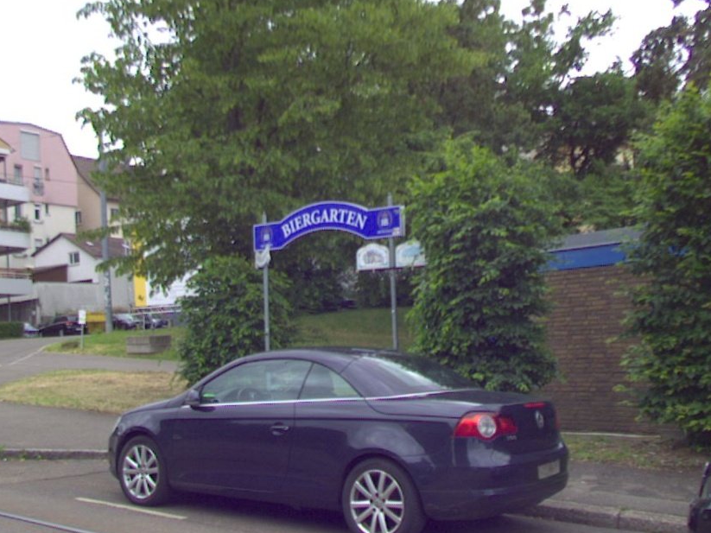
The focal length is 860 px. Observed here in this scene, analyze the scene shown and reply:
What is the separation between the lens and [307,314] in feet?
52.7

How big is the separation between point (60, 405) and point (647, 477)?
10.9 meters

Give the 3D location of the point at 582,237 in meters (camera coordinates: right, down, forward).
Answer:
(3.16, -0.38, 12.36)

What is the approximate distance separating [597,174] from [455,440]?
38.9 m

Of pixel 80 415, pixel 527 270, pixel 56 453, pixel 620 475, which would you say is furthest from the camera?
pixel 80 415

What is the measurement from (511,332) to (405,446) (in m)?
4.28

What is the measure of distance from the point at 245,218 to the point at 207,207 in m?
0.79

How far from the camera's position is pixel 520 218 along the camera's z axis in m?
9.94

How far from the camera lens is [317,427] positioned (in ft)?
21.0

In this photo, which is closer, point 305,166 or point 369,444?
point 369,444

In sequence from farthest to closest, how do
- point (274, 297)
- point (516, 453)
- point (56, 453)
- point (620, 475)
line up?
point (274, 297) > point (56, 453) > point (620, 475) > point (516, 453)

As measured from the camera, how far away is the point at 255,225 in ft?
47.6

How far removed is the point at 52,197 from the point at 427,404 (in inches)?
2919

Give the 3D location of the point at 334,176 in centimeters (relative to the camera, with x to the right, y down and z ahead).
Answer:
(-39, -157, 1570)

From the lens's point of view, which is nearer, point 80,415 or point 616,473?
point 616,473

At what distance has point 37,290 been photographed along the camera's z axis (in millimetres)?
60831

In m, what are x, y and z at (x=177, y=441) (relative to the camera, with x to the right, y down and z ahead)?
(-1.52, 1.45, 7.18)

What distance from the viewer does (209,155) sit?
1369cm

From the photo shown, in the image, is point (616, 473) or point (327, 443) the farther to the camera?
point (616, 473)

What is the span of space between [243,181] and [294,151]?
1465 millimetres

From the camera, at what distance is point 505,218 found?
1019 cm

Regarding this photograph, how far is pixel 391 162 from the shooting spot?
16675 millimetres

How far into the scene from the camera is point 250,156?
45.7ft
